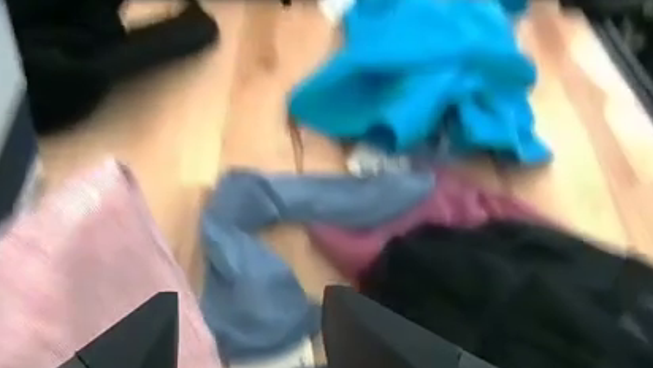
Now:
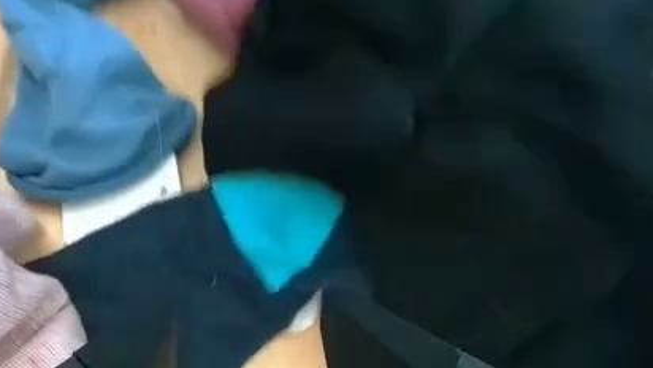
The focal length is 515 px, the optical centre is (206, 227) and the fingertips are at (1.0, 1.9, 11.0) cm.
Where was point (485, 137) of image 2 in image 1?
[515, 348]
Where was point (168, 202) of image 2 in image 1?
out of view
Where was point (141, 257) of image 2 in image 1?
out of view
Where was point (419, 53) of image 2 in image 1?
[476, 305]
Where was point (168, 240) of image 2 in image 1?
out of view
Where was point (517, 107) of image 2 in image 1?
[536, 340]
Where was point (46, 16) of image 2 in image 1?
[231, 238]
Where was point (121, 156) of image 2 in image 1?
[279, 337]
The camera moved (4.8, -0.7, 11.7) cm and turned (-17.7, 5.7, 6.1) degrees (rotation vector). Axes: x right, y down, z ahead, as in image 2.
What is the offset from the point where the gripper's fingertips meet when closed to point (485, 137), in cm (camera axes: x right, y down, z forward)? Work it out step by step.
Match in image 1: (515, 348)
Lens distortion: small, but the point shifts too little to triangulate reliably
Depth by eye ≈ 13.6 cm
Right of the camera = (x - centre x) × depth / focal length = (485 - 206) × 13.6 / 515 = 7.4 cm
Down from the camera = (y - centre y) × depth / focal length = (137 - 227) × 13.6 / 515 = -2.4 cm
Offset = (right, down, depth) - fingertips = (7.4, -2.4, 13.6) - (1.0, 1.9, 11.0) = (6.4, -4.3, 2.6) cm
Would the fingertips close on that exact spot? no
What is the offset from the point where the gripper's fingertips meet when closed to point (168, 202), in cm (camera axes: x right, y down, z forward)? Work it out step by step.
Match in image 1: out of view, so can't triangulate
Depth by eye ≈ 20.4 cm
Right of the camera = (x - centre x) × depth / focal length = (168 - 206) × 20.4 / 515 = -1.5 cm
Down from the camera = (y - centre y) × depth / focal length = (202 - 227) × 20.4 / 515 = -1.0 cm
Offset = (right, down, depth) - fingertips = (-1.5, -1.0, 20.4) - (1.0, 1.9, 11.0) = (-2.5, -2.9, 9.4) cm
Would the fingertips close on that exact spot? no
